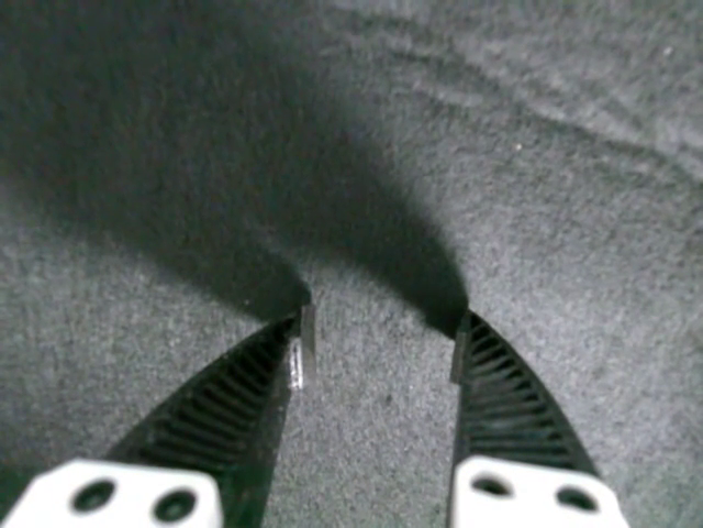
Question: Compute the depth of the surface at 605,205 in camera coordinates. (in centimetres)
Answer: Depth: 11.4 centimetres.

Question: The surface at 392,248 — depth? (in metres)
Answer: Somewhere near 0.117 metres.

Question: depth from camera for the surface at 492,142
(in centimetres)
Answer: Roughly 10.8 centimetres from the viewpoint.

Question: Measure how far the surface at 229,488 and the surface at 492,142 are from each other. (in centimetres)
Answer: Looks like 8.5 centimetres.

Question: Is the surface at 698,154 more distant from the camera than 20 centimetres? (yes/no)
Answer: No

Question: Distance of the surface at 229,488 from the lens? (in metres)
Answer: It's roughly 0.078 metres from the lens.

